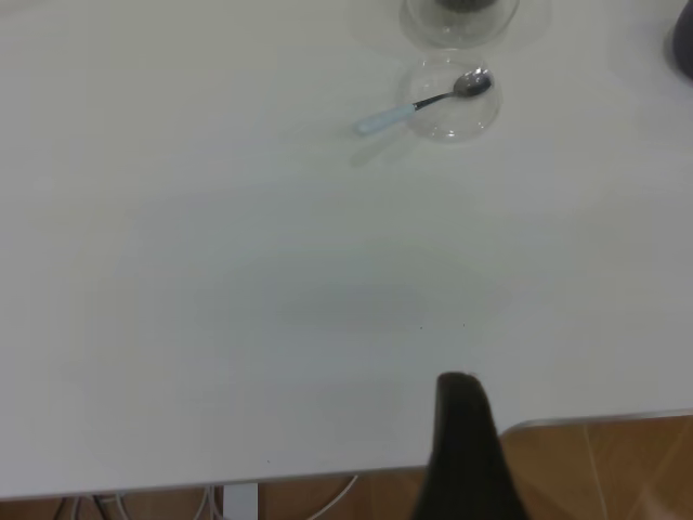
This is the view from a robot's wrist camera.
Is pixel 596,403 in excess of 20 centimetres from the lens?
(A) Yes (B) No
A

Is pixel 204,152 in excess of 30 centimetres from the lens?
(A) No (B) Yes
B

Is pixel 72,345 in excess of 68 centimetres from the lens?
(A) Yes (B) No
B

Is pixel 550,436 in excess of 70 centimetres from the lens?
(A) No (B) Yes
B

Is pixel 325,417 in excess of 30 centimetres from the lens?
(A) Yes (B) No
A

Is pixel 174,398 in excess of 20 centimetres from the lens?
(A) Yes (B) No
A

